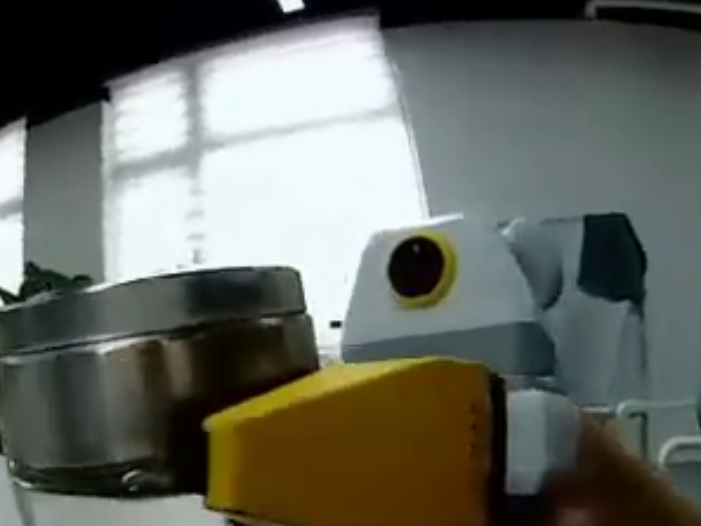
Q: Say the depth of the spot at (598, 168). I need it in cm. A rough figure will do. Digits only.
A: 226
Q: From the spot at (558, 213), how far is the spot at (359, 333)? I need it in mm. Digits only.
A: 2333
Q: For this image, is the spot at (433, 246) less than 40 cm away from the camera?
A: yes
